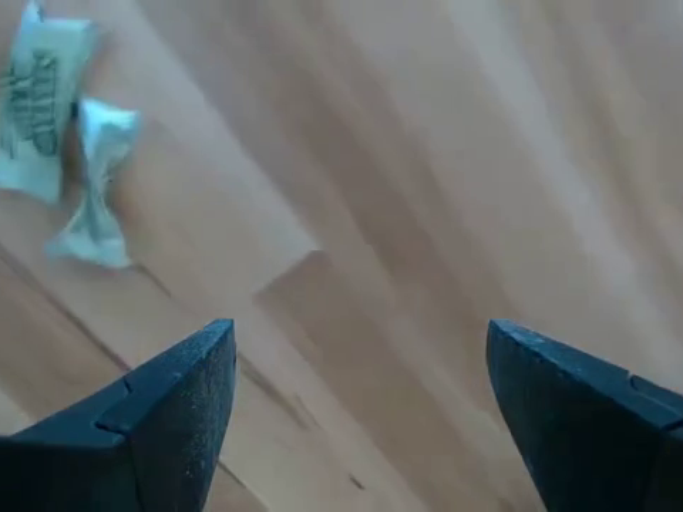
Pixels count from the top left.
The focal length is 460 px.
- Camera-to-point (x=397, y=470) range? (in centimeters) Answer in JSON.
- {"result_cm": 20}
- how much further is point (x=178, y=222) than point (x=158, y=370) from the cam
(in centimeters) Answer in JSON.
- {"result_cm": 9}
- How far is point (x=138, y=168) from me, looking through this camera? (in centimeters) Answer in JSON.
- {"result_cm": 16}
- Quick one: depth of point (x=32, y=256)? (in centimeters) Answer in JSON.
- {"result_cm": 16}
- Camera distance of point (x=367, y=434)? (in centimeters) Answer in JSON.
- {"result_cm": 20}
